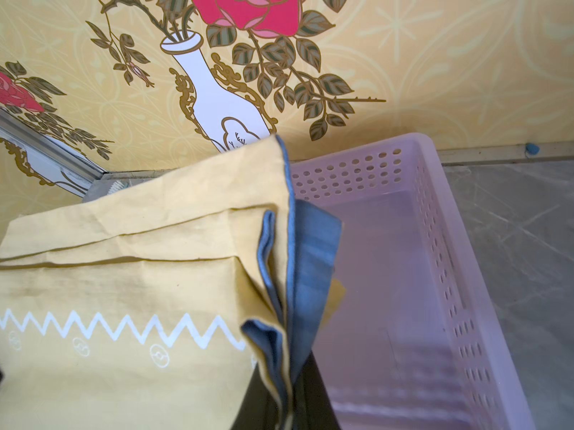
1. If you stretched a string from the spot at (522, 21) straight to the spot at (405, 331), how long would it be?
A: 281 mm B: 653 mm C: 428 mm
A
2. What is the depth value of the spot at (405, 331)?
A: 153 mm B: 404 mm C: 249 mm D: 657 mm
C
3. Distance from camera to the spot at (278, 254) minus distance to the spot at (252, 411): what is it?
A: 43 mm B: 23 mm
B
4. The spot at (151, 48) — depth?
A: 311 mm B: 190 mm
A
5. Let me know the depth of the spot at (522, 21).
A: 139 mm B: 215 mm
B
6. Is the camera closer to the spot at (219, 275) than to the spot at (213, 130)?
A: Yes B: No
A
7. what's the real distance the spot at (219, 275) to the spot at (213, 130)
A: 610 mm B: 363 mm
B
